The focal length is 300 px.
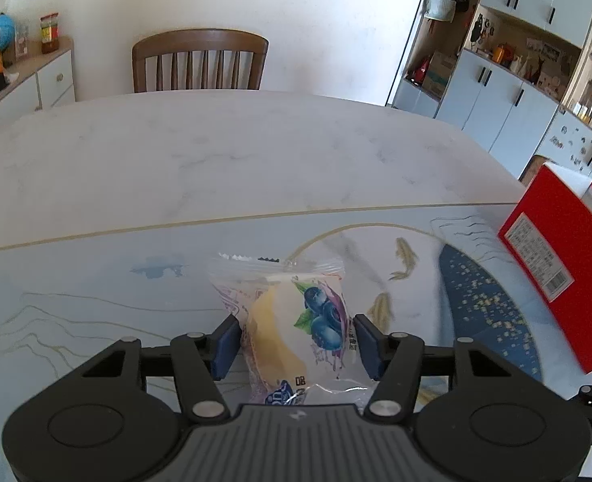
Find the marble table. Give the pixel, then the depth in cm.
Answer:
(220, 153), 29.7 cm

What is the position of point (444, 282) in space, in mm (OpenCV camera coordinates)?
(126, 34, 232)

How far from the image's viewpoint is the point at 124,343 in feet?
0.285

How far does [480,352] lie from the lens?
3.13 inches

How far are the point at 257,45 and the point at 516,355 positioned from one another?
1.050 metres

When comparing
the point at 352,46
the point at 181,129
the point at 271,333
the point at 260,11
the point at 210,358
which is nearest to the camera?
the point at 210,358

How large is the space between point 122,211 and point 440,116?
2.736m

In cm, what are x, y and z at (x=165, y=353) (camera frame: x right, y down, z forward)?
(-4.4, 3.8, 9.1)

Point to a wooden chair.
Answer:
[200,41]

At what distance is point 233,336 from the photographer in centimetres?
12.0

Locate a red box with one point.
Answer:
[562, 274]

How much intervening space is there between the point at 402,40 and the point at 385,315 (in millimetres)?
1290

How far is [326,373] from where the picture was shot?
11.4 cm

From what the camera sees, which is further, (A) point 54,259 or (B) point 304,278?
(A) point 54,259

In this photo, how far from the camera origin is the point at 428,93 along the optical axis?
2359mm

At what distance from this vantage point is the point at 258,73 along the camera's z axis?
36.76 inches

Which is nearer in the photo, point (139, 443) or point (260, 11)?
point (139, 443)

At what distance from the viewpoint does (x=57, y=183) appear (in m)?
0.222

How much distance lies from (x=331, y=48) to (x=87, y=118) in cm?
99.1

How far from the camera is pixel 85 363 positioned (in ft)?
0.232
